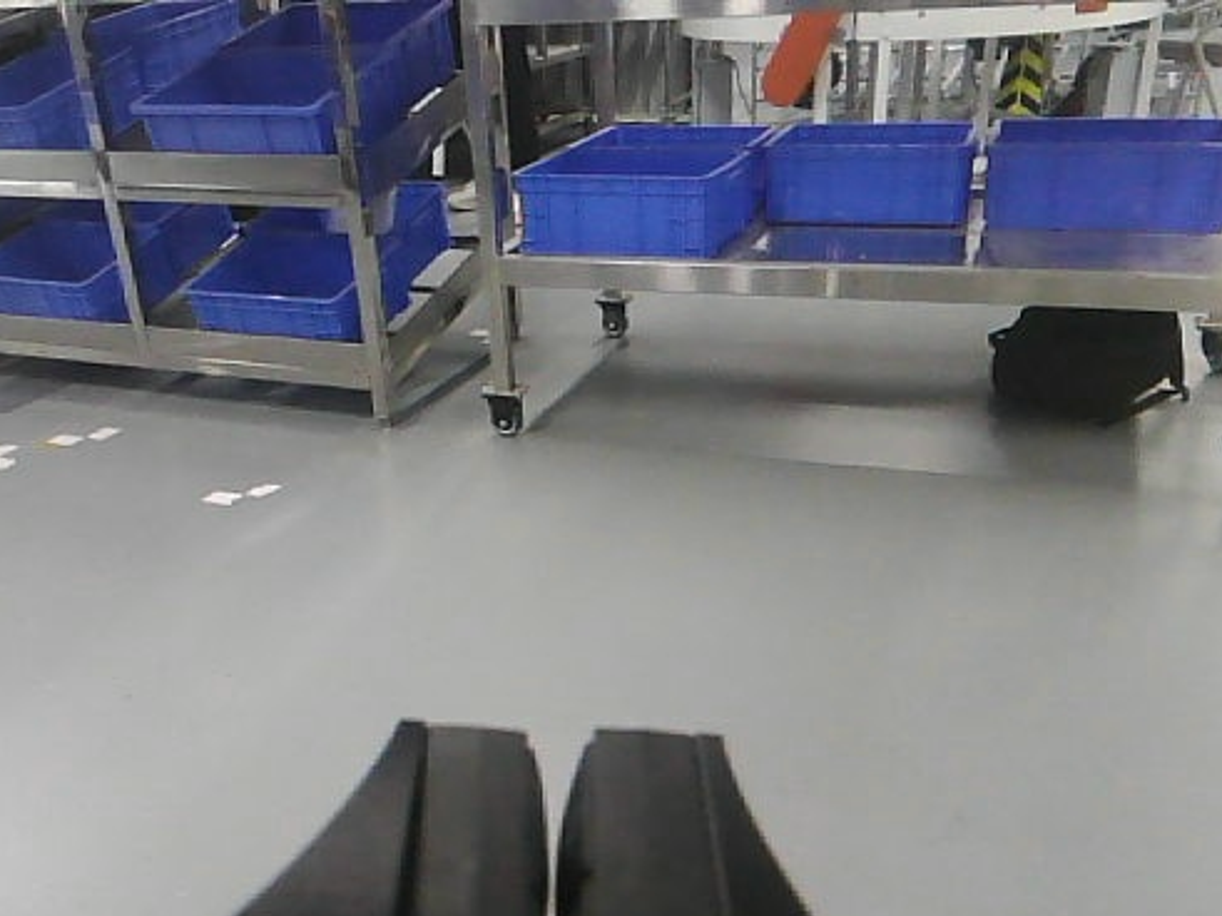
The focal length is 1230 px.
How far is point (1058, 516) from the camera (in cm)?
207.0
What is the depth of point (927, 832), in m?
1.401
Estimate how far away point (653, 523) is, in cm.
214.2
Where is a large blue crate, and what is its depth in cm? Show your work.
Location: (902, 172)
Opposite edges: (767, 174), (971, 174)
Span in the image = 971 - 767 = 204 px
Physical span ≈ 39.2 cm
Distance = focal length * physical span / span in the image = 1230 * 39.2 / 204 = 236.4 cm
